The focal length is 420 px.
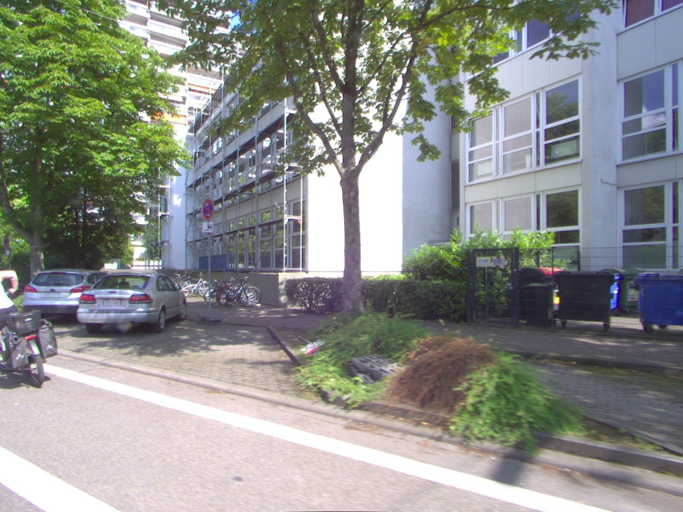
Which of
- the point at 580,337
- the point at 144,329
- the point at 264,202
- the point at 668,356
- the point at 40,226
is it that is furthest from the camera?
the point at 264,202

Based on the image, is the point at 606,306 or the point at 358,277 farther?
the point at 606,306

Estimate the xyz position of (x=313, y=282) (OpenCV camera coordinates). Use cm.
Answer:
(-91, 84, 1357)

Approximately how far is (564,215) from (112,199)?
23.3m

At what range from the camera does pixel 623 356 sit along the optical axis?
751 cm

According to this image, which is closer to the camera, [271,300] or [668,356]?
[668,356]

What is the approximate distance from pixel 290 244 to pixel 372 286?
682cm

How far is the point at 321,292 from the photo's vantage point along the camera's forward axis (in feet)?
44.6

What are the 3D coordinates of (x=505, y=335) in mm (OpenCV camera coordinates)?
(3724, 1743, 9552)

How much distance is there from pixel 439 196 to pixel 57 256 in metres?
19.9

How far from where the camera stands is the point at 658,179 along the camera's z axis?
14.1 m

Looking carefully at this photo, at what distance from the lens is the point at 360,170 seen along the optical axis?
26.2ft

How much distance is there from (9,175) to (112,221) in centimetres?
610

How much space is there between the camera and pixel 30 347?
5768mm

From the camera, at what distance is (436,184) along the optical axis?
2036cm

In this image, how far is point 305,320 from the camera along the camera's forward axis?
12.1 m

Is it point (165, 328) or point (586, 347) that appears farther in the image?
point (165, 328)

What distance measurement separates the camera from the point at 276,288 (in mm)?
16309

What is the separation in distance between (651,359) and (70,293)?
13152 millimetres

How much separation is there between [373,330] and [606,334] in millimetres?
6435

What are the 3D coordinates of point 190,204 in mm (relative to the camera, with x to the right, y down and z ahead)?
(-11560, -3773, 31973)

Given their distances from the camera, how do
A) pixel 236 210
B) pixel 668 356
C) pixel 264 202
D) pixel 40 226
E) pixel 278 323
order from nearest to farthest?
pixel 668 356
pixel 278 323
pixel 40 226
pixel 264 202
pixel 236 210

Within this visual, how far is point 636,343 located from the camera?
8.57 meters
